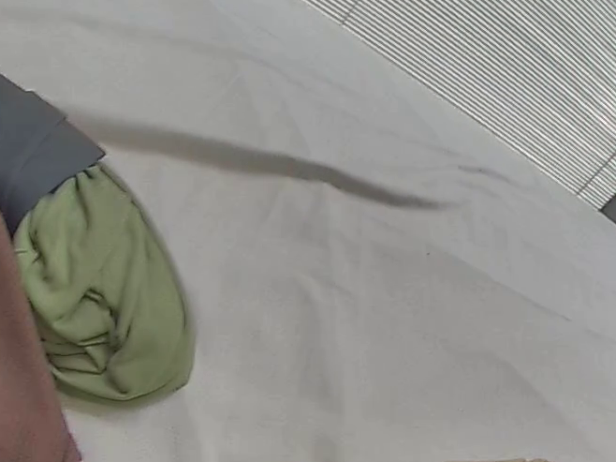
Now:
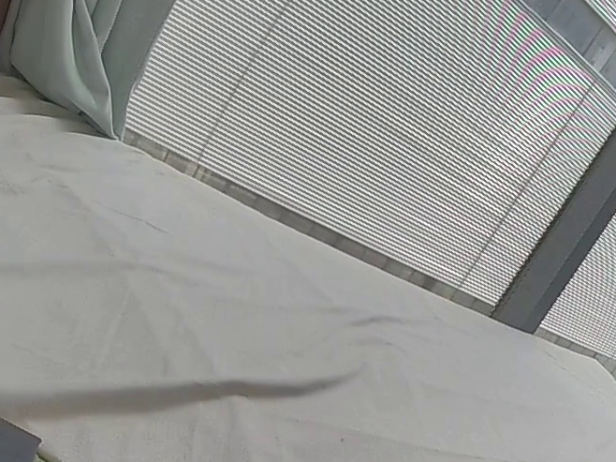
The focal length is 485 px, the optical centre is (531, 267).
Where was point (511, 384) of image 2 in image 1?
[607, 275]
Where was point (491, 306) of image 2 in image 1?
[597, 208]
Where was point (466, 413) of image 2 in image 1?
[558, 281]
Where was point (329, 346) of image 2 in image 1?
[431, 178]
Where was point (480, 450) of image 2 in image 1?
[566, 316]
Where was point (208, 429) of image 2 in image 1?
[289, 203]
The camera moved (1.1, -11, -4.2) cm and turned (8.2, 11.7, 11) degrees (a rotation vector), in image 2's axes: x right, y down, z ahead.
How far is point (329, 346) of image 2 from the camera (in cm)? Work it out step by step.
Same point in image 1: (431, 178)
Lens distortion: too large to triangulate
Depth by eye ~ 70.8 cm
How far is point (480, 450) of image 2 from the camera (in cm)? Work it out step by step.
Same point in image 1: (566, 316)
Lens distortion: too large to triangulate
Depth by eye ~ 71.2 cm
